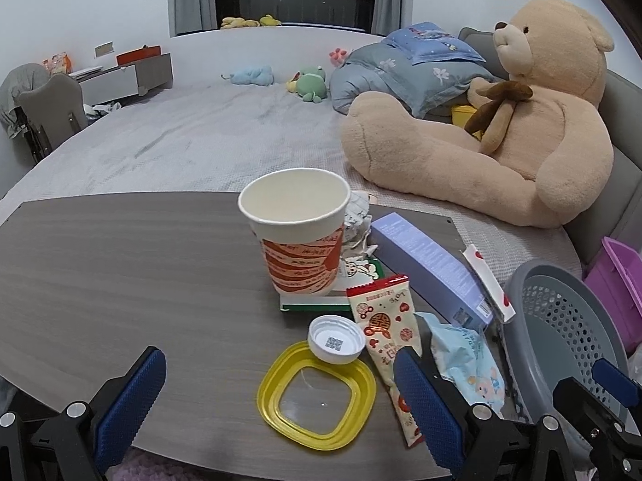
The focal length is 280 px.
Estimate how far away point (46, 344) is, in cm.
20.1
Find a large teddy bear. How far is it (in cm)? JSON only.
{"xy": [504, 172], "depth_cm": 44.9}
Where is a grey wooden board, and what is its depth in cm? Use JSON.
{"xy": [79, 282], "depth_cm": 25.4}
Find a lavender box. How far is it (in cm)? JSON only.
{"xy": [443, 280], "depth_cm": 21.8}
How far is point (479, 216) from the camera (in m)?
0.53
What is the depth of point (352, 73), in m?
0.91
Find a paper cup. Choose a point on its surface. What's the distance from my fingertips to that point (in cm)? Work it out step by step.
Where the fingertips would meet: pixel (279, 352), depth ~ 13.1 cm
Paper cup: pixel (294, 209), depth ~ 20.4 cm
Forward = object depth - fingertip depth = 20.4 - 13.1 = 7.3 cm
Right of the fingertips ~ 1.1 cm
Down from the fingertips ~ -8.5 cm
Straight-line distance = sqrt(forward**2 + right**2 + down**2) = sqrt(7.3**2 + 1.1**2 + (-8.5)**2) = 11.3 cm
